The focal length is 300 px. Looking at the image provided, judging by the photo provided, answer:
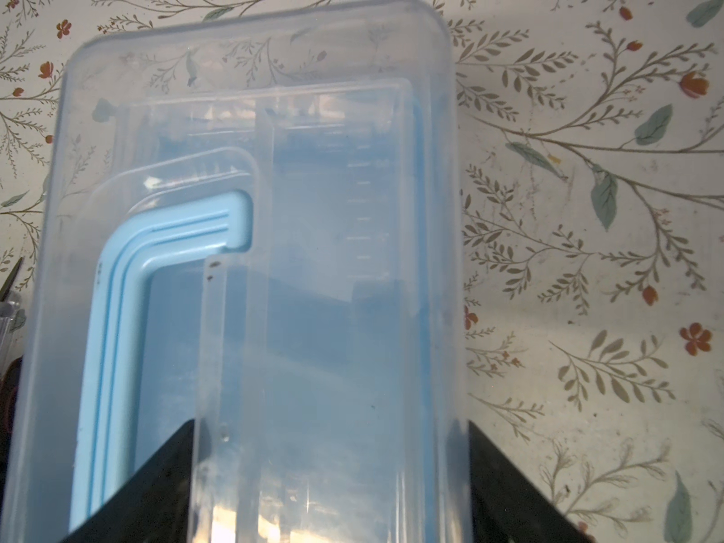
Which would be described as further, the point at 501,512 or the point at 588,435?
the point at 588,435

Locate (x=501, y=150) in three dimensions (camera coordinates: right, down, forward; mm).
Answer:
(93, -77, 217)

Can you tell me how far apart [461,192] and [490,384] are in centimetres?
11.8

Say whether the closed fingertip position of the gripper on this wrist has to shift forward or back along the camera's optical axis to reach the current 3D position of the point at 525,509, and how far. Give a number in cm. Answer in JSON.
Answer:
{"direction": "back", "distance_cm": 2.7}

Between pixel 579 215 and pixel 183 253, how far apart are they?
230mm

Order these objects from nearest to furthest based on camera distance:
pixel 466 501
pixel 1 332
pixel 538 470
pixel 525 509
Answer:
pixel 525 509 → pixel 466 501 → pixel 538 470 → pixel 1 332

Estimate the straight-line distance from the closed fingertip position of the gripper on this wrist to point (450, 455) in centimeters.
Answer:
4.2

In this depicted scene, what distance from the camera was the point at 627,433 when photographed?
0.640 ft

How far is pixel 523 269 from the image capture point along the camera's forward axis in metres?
0.208

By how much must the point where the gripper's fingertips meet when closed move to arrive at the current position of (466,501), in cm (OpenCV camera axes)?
(4.0, 1.2, -0.4)

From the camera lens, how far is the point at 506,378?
201mm

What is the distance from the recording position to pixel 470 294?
8.15 inches

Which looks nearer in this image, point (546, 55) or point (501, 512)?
point (501, 512)

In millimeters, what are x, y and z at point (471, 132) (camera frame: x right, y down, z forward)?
(75, -91, 220)

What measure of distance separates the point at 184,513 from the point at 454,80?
263 millimetres

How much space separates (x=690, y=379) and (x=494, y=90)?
0.202m

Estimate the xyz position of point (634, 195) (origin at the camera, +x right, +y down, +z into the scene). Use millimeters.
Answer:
(169, -45, 210)

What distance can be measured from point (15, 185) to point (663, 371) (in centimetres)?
49.3

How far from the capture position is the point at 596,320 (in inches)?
7.97

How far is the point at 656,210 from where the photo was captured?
209 mm

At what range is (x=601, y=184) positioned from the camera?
0.695 feet

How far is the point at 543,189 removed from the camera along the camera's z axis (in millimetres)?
213

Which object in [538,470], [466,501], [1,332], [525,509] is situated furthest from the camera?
[1,332]

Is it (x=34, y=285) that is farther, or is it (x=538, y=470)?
(x=34, y=285)

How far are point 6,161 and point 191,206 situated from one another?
0.315 metres

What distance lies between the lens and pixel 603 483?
19.3 centimetres

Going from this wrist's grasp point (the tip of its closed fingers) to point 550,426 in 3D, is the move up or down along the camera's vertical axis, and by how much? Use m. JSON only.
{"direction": "down", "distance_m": 0.038}
